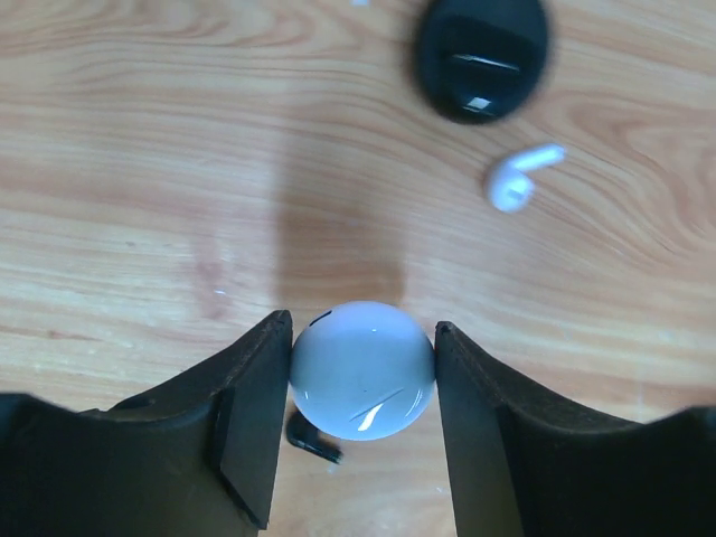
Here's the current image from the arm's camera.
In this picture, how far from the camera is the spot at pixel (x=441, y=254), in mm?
178 millimetres

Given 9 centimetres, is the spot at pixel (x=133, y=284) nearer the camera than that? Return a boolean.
False

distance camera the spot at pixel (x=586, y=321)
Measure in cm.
19.1 centimetres

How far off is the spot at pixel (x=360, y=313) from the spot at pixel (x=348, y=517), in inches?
4.9 inches

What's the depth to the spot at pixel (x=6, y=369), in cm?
17.8 centimetres

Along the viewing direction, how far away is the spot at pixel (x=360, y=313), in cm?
14.5 centimetres

